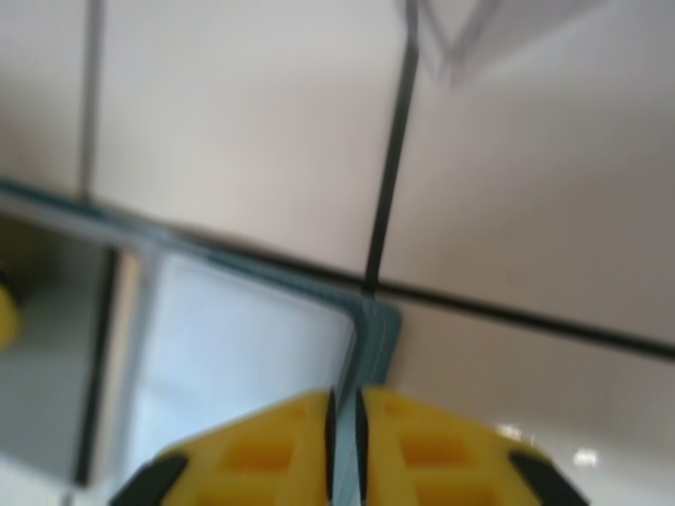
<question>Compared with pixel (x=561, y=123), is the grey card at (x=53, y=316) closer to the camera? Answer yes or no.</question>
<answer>no</answer>
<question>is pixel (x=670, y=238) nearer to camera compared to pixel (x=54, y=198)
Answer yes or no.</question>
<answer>yes</answer>
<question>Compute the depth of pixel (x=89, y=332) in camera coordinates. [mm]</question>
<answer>roughly 131 millimetres</answer>
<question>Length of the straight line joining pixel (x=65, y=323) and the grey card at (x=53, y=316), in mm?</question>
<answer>roughly 6 millimetres</answer>
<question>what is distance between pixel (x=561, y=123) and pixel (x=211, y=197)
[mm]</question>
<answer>roughly 95 millimetres</answer>
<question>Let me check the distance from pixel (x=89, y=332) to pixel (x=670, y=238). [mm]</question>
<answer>roughly 161 millimetres</answer>
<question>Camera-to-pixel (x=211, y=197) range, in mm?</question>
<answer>roughly 125 millimetres</answer>
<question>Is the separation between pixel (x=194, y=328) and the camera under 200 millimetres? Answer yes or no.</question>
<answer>yes</answer>
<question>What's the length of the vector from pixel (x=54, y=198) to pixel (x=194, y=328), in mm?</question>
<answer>roughly 67 millimetres</answer>
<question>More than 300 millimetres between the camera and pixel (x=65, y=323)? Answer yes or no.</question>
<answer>no</answer>
